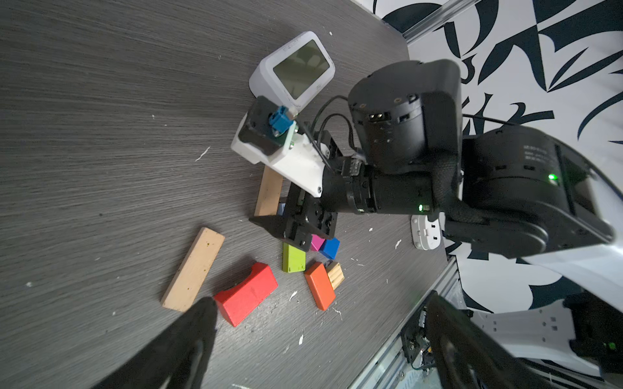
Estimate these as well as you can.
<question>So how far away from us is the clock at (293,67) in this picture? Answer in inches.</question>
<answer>Approximately 11.7in.</answer>
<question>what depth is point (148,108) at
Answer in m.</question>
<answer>Approximately 0.222m.</answer>
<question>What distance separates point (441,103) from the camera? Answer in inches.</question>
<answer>Approximately 4.9in.</answer>
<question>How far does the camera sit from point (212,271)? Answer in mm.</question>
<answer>Approximately 244mm.</answer>
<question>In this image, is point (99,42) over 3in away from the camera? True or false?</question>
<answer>True.</answer>
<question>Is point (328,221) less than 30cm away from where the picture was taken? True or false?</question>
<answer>True.</answer>
